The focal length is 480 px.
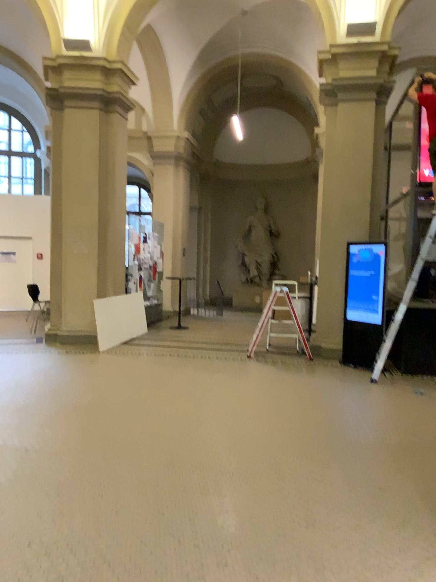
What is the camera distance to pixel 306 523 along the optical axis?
2.76 metres

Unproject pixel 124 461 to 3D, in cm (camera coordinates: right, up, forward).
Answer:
(-68, -125, 350)

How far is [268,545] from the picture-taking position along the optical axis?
2537 millimetres

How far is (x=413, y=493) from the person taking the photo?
3.16 m

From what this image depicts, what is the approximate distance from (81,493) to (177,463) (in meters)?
0.73

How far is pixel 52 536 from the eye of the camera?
2555mm

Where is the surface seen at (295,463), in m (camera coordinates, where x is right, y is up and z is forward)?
(0.56, -1.28, 3.56)

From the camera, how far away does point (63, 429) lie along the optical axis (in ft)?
13.3

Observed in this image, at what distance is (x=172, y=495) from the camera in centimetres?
303

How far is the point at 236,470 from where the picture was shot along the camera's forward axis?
11.2 ft

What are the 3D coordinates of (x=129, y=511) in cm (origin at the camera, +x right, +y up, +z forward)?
(-52, -130, 282)

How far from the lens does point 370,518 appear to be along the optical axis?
283cm

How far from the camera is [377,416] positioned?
15.4ft

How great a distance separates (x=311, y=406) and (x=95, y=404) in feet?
7.10
